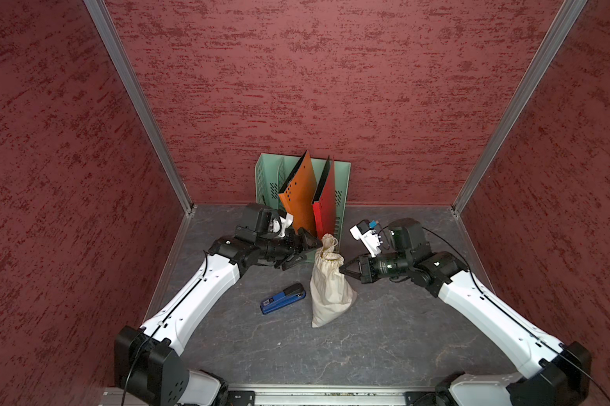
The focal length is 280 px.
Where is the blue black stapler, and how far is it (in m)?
(295, 292), 0.940 m
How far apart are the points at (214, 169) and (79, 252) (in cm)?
55.8
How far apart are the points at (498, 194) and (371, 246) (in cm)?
65.8
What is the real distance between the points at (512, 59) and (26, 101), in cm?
120.0
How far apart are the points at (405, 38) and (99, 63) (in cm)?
82.4
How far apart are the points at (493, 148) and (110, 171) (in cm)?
125.2
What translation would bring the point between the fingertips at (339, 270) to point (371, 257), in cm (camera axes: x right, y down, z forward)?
6.5, -4.0, -7.3
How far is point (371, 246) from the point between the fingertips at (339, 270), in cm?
11.0
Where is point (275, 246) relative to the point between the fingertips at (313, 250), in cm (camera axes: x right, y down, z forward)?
-9.0, -1.8, -9.9
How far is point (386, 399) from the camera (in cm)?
77.7
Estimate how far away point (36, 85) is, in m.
0.58
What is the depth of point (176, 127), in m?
0.99
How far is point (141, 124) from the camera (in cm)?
94.0
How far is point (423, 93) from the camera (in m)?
0.89
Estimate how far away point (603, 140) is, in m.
0.65
